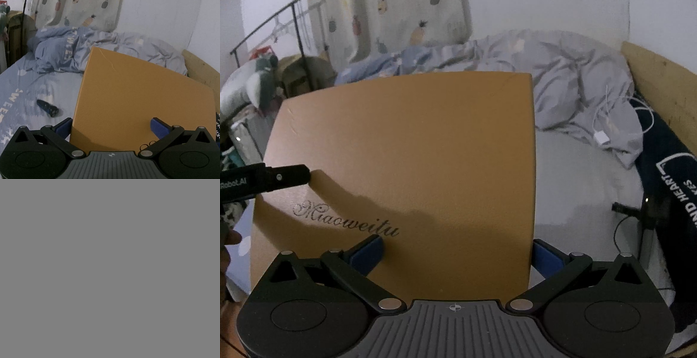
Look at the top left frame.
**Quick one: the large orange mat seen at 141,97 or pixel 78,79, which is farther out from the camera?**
pixel 78,79

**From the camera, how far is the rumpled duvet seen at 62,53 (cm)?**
82.7

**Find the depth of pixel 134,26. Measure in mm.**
1210

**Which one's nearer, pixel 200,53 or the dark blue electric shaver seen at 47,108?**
dark blue electric shaver seen at 47,108

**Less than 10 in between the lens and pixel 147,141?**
Yes

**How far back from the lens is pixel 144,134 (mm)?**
132

